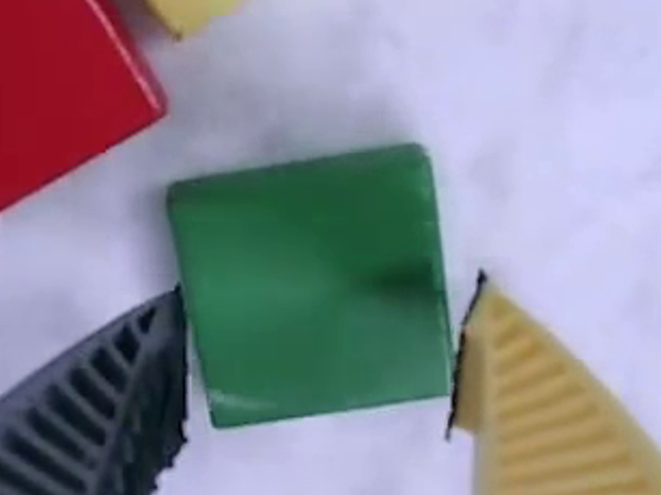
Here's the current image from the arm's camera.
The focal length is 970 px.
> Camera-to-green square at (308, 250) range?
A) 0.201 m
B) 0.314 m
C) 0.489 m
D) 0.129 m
D
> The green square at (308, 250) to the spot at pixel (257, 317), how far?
0.012 m
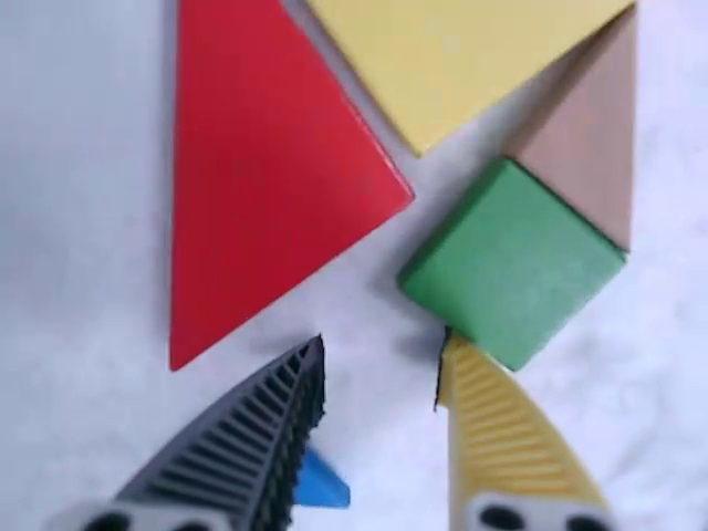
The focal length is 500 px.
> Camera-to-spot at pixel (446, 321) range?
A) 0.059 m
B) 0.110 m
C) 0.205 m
B
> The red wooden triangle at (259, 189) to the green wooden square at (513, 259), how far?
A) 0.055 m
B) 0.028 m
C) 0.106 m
A
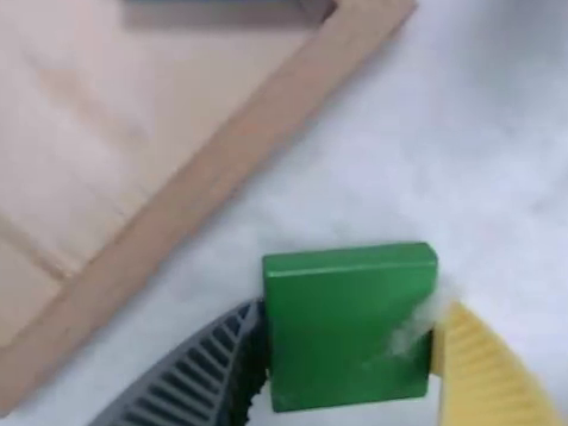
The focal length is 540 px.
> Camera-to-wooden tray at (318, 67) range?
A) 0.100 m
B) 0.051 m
A
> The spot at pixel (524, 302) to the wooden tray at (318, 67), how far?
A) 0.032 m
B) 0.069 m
B
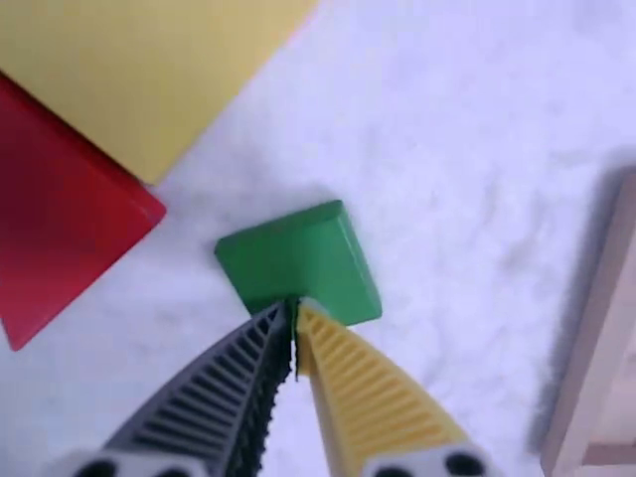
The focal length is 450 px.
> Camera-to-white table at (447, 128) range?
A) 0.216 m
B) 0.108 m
B
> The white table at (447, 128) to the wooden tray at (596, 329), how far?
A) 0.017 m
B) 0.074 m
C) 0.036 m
B
